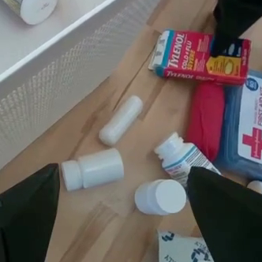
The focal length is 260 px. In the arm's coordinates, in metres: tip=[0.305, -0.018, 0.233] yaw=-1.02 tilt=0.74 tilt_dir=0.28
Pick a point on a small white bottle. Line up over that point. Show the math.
Small white bottle: at (92, 169)
Spot straight below the gripper: (64, 210)
Error right in the picture ≈ 0.031 m
Error up in the picture ≈ 0.050 m
Picture right, in the arm's axes = (cos(yaw), sin(yaw)) = (cos(-1.02), sin(-1.02)) = (0.523, -0.852)
Picture up, in the arm's axes = (-sin(yaw), cos(yaw)) = (0.852, 0.523)
Move = error right · picture right + error up · picture up = 0.031 · (0.523, -0.852) + 0.050 · (0.852, 0.523) = (0.059, 0.000) m
Target = tip + move = (0.305, -0.018) + (0.059, 0.000) = (0.364, -0.018) m
Length of the move = √(0.059² + 0.000²) = 0.059 m
Lined up before moving (within 0.02 m)? 0.059 ≥ 0.02, so no
